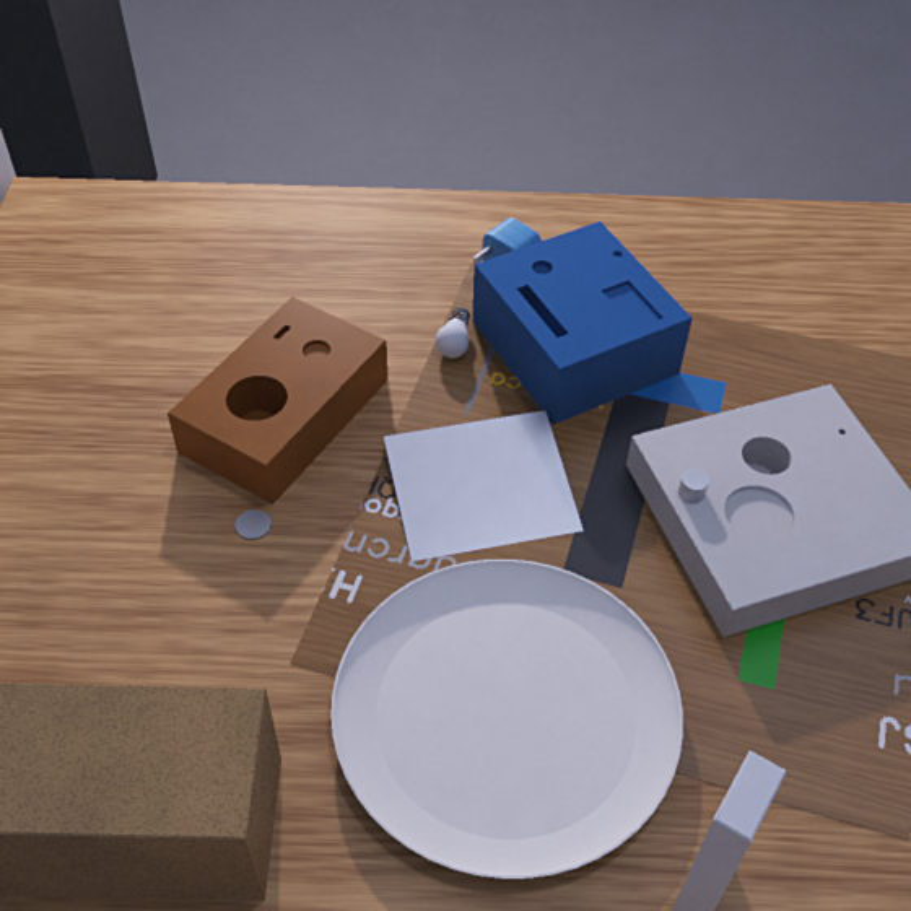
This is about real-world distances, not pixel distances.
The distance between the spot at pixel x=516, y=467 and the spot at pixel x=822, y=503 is 16.8 cm.
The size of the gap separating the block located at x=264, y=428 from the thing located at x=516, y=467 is 3.0 cm.
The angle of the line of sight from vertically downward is 40°.
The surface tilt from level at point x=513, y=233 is 0°.
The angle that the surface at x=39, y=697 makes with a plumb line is 90°.
